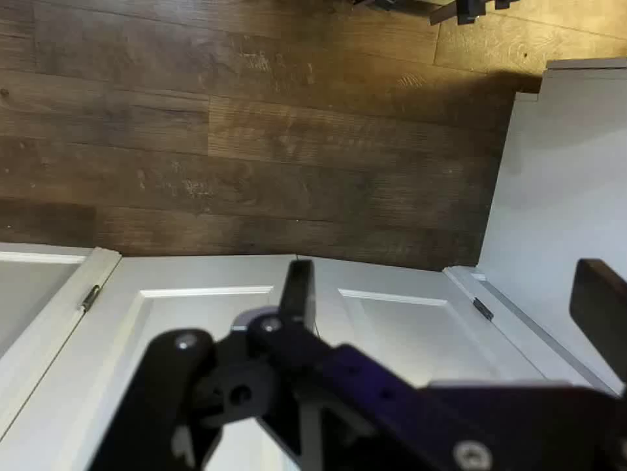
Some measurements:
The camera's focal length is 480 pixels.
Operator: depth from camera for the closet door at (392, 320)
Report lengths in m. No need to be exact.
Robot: That's 1.09 m.
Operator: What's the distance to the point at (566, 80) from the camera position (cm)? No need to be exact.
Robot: Roughly 112 cm from the viewpoint.
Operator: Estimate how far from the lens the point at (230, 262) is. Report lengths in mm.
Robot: About 1319 mm from the camera.
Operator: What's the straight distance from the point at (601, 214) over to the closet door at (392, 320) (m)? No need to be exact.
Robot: I'd say 0.51 m.
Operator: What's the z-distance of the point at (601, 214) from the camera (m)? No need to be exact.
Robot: 0.98 m or so.
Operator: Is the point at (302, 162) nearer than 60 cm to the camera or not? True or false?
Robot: false
